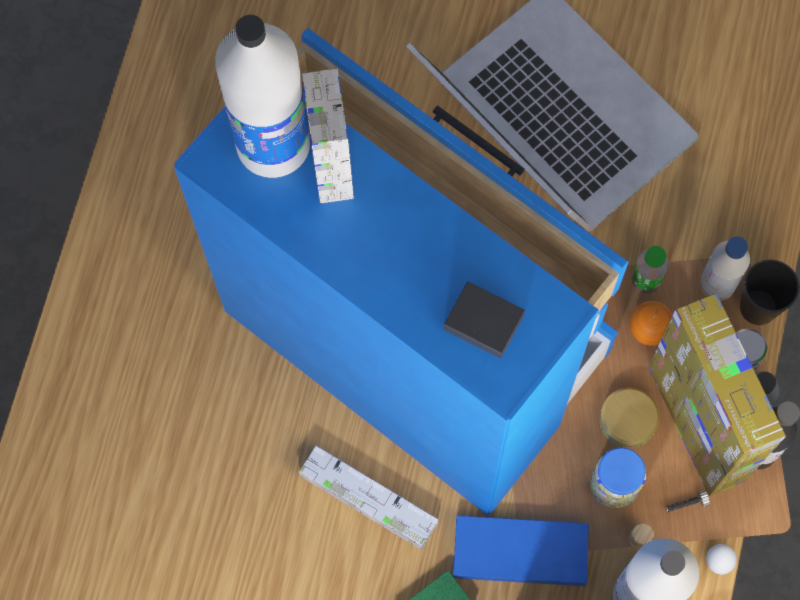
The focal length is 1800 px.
Input: the depth at the can at (629, 418), in m? Leave out the unit.
Output: 2.60
Input: What depth would a depth sensor at the camera report for the cup at (768, 291), in m? Leave out the unit.
Output: 2.68
Input: Find the depth of the box at (484, 319). [m] Leave out the unit.
Output: 2.04
Input: Camera-to-surface at (402, 93) range, in m? Leave out the unit.
Output: 2.79
Input: When you look at this picture and think about how far things are from the camera, which would you say is nearer, the surface at (524, 507) or the surface at (743, 570)?
Output: surface at (524, 507)
